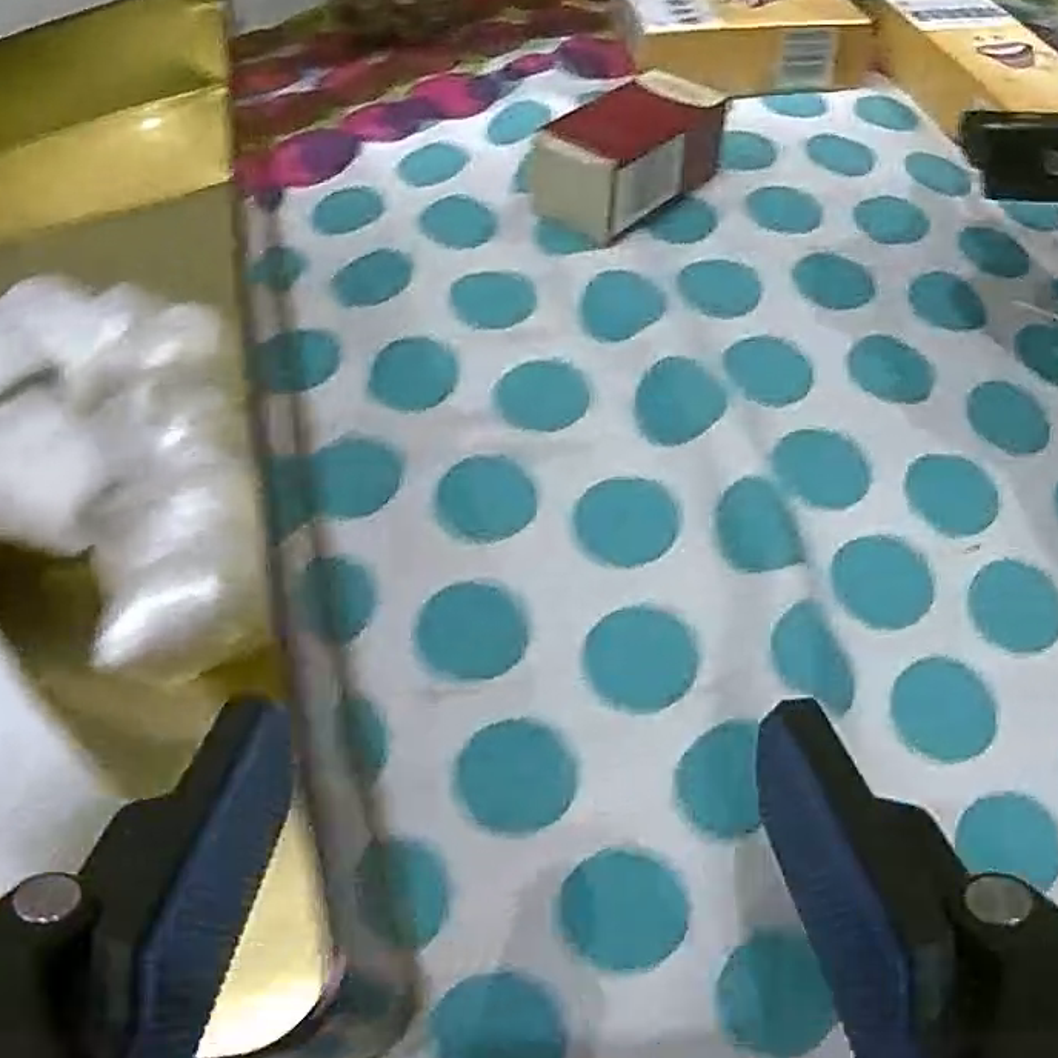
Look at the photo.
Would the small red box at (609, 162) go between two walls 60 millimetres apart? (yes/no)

Yes

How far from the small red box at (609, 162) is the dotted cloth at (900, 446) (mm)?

Approximately 105 millimetres

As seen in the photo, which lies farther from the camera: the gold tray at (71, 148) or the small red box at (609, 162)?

The gold tray

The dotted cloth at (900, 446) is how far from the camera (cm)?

Approximately 21.9 centimetres

